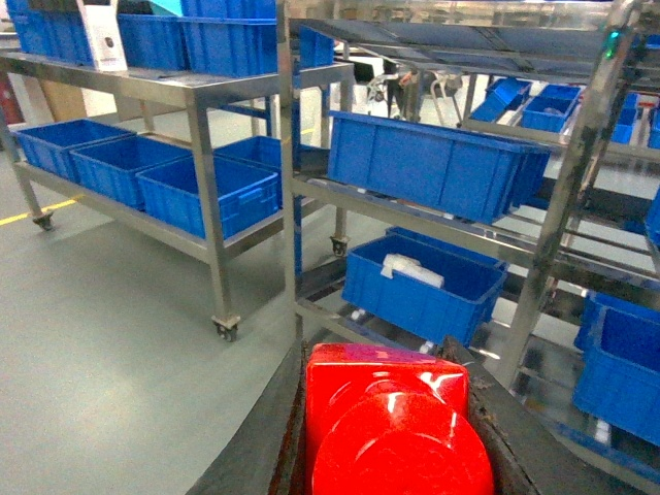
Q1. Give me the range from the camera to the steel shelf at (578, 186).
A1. Looks like 72.0 cm.

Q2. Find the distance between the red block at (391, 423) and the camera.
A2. 6.8 cm from the camera.

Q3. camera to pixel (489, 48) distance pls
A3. Maybe 91.5 cm.

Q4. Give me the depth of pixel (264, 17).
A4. 129.2 cm or so.

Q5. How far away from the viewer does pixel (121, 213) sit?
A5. Roughly 160.5 cm from the viewpoint.

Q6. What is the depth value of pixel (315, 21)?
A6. Depth: 92.5 cm.

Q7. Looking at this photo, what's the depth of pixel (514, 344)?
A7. It's about 91.0 cm away.

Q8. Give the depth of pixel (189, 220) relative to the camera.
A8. 142.7 cm.

